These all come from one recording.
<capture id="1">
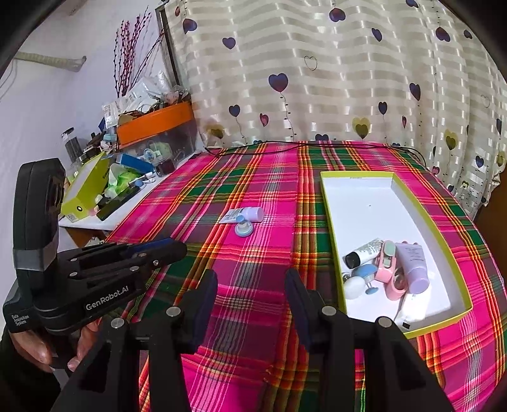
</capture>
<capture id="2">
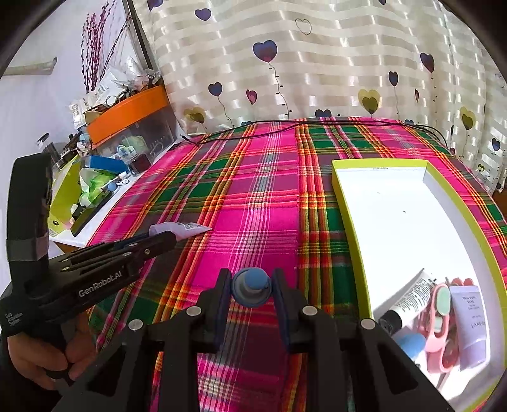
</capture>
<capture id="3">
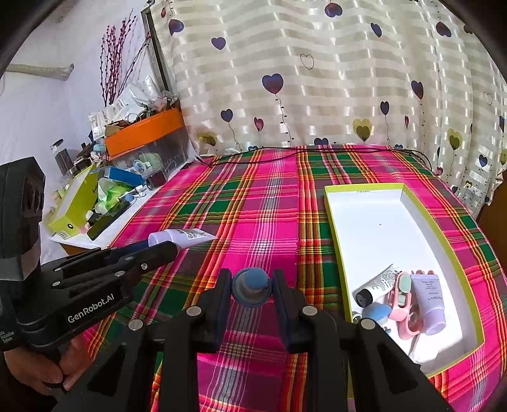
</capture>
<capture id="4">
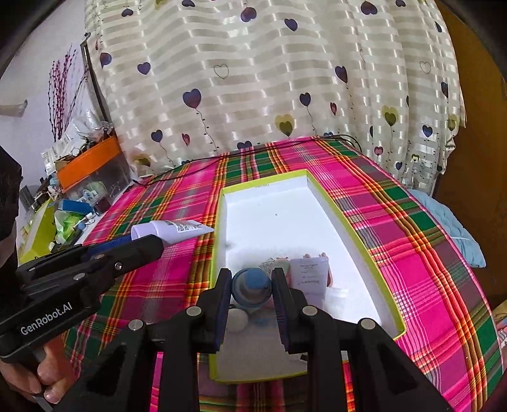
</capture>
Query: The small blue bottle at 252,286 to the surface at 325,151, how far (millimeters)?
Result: roughly 444 mm
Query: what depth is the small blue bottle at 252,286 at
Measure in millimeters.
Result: roughly 105 mm
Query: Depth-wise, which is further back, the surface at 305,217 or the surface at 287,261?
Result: the surface at 305,217
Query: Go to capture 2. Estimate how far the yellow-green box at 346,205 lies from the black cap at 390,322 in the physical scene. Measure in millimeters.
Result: roughly 105 mm
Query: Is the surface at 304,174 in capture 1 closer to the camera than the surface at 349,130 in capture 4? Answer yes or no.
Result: yes
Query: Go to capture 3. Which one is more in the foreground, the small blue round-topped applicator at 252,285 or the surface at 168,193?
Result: the small blue round-topped applicator at 252,285
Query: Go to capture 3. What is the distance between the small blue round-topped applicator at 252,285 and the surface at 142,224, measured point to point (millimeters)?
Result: roughly 385 mm
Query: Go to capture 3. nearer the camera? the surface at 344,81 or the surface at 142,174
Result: the surface at 344,81
